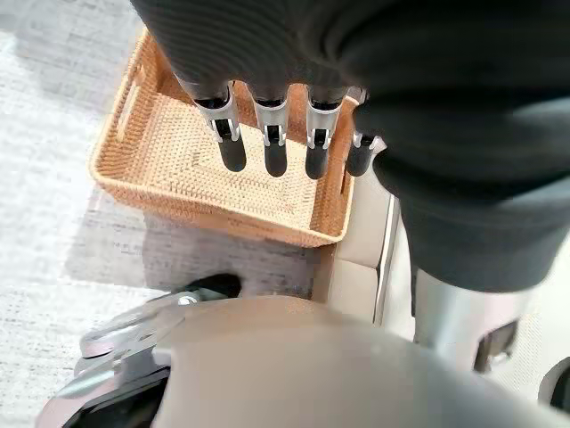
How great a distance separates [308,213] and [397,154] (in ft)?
1.699

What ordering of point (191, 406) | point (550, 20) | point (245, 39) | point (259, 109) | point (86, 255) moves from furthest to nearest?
point (86, 255) → point (259, 109) → point (191, 406) → point (245, 39) → point (550, 20)

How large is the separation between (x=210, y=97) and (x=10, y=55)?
2.095 feet

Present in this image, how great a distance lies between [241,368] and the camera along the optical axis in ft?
0.369

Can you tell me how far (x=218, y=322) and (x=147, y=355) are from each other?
0.037 metres

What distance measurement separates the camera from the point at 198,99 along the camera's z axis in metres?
0.111

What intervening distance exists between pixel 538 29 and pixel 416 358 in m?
0.090

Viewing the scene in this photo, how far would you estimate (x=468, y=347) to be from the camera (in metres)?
0.084

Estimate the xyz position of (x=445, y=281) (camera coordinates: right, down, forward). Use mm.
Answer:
(39, 13, 72)

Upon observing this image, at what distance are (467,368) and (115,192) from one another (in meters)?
0.450

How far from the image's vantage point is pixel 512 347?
0.351ft

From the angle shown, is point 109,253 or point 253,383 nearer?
point 253,383

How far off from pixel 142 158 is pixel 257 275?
30.5cm

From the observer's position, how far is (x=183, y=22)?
0.222ft

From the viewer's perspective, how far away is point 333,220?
20.23 inches

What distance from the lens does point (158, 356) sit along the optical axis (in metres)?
0.118

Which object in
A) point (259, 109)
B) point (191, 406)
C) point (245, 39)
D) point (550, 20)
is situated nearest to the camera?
point (550, 20)

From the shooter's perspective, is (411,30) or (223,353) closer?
(411,30)

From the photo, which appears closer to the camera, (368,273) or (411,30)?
(411,30)

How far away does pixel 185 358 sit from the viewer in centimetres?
12.5

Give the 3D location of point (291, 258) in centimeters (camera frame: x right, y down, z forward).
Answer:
(0.0, 5.8, 59.6)

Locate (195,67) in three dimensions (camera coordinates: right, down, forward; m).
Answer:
(-0.028, -0.048, 0.083)

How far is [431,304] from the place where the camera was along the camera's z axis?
0.269 ft
